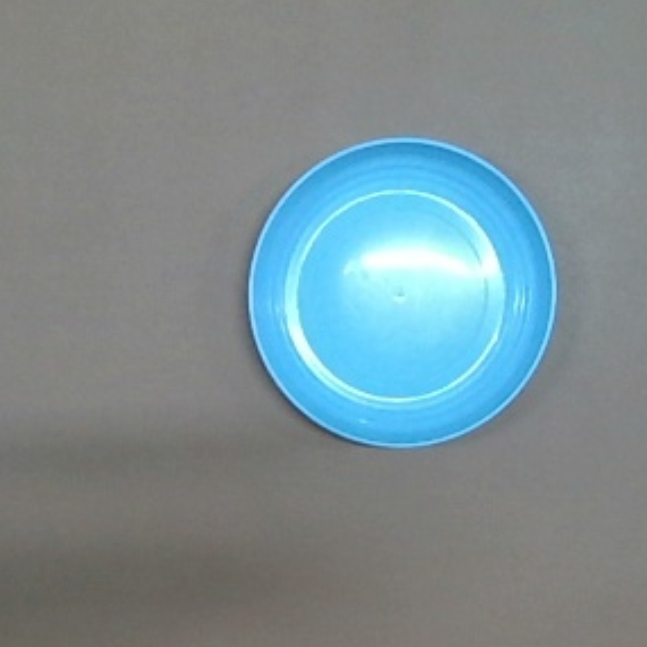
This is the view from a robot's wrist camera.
Query: With the gripper opened to 95 mm, will the blue plate fit between the fingers?
Result: no
Query: What's the range from the camera to the blue plate? No need to be exact.
Result: 577 mm
